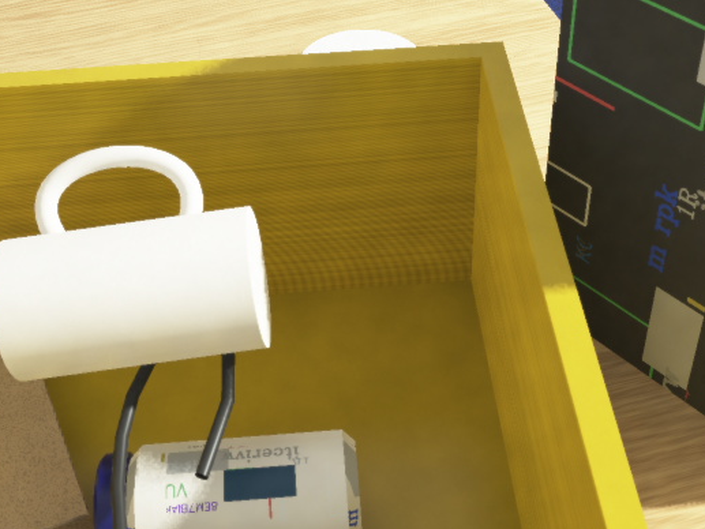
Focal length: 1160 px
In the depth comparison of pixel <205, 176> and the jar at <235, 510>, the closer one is the jar at <235, 510>.
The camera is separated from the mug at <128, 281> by 19.9 inches.
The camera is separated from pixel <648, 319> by 25.5 inches.
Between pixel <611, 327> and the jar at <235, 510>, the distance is 10.2 inches.
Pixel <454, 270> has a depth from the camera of 28.6 inches.
